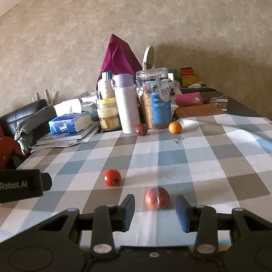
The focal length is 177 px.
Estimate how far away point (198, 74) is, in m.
1.49
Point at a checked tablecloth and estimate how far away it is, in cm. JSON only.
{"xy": [221, 165], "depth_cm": 33.9}
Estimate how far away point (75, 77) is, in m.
1.53
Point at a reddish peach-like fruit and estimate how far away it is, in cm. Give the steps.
Position in the image: (157, 197)
Edges: (145, 200), (169, 196)
Span in the image = √((169 − 145)² + (200 − 196)²) = 24 px
Actual span ≈ 3.6 cm
Distance from the camera = focal length × actual span / span in the image = 177 × 3.6 / 24 = 26.6 cm
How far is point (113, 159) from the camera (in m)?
0.42
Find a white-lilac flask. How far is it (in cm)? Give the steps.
Position in the image: (126, 104)
Edges: (117, 105), (137, 101)
Span in the image = √((137 − 117)² + (105 − 101)²) = 20 px
Actual span ≈ 6.4 cm
Distance from the camera = focal length × actual span / span in the image = 177 × 6.4 / 20 = 56.6 cm
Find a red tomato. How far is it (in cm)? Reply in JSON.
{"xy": [112, 177], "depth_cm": 31.2}
